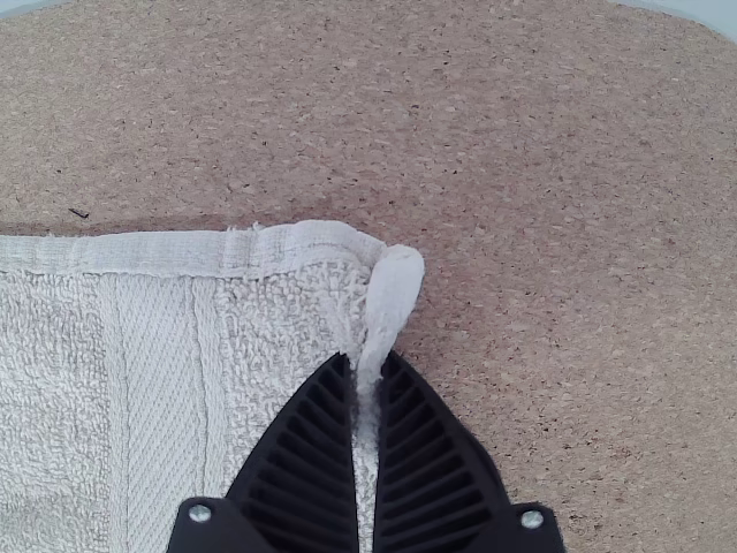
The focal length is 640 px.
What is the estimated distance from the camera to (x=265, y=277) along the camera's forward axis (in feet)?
0.413

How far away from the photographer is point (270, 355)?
0.127 m

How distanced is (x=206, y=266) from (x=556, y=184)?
74 millimetres

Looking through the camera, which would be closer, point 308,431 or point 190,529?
point 190,529

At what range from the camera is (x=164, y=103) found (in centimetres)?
12.8

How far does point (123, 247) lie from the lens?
127 mm

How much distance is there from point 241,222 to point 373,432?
0.050 metres

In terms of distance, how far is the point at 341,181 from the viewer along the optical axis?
0.127m

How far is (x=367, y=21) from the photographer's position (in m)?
0.127

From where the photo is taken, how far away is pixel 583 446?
0.406 feet

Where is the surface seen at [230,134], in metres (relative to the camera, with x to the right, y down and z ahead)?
(-0.031, -0.033, 0.128)

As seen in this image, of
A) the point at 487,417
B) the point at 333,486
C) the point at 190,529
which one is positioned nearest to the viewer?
the point at 190,529

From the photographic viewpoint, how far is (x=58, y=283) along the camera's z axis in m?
0.127

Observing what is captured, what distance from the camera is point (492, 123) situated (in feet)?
0.413

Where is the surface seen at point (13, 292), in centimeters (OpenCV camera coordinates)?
(-8.7, 0.0, 12.8)

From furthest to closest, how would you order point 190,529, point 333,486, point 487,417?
point 487,417 → point 333,486 → point 190,529

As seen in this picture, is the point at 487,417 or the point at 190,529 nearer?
the point at 190,529

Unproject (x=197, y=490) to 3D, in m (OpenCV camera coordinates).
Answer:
(-0.039, 0.044, 0.128)

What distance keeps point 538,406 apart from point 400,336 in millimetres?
32

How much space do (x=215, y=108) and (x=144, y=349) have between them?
54mm

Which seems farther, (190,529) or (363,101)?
(363,101)

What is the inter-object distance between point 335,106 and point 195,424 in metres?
0.073
